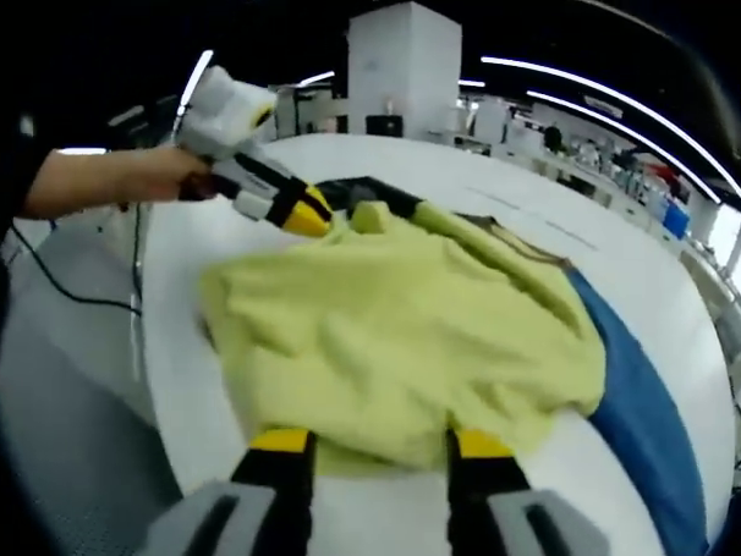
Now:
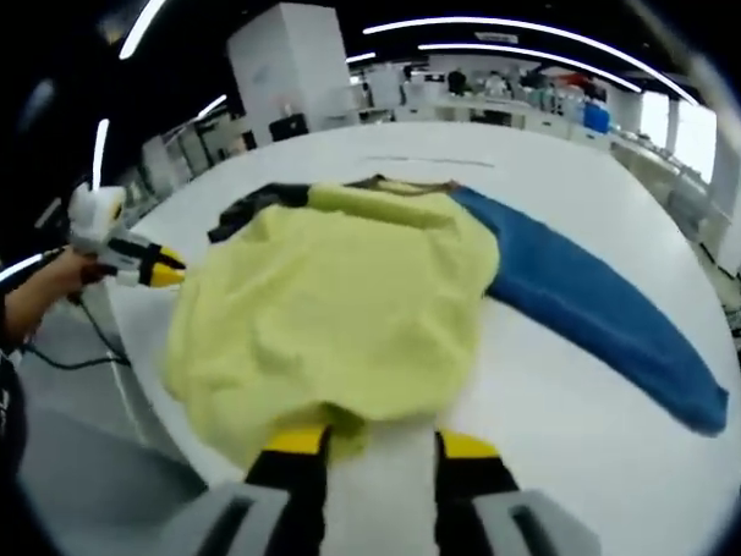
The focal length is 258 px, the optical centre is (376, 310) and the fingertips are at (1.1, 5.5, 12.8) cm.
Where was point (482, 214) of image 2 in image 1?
[593, 311]
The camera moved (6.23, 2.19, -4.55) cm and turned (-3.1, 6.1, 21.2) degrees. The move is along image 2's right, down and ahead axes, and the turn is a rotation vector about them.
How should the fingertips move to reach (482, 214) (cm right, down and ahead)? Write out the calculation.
In image 1: (593, 311)
Lens distortion: too large to triangulate
Depth by eye ~ 25.4 cm
Right of the camera ~ 11.7 cm
Down from the camera ~ -10.7 cm
From the fingertips = (right, down, depth) - fingertips = (11.7, -10.7, 25.4) - (1.1, 5.5, 12.8) = (10.6, -16.2, 12.6) cm
Between the fingers? no
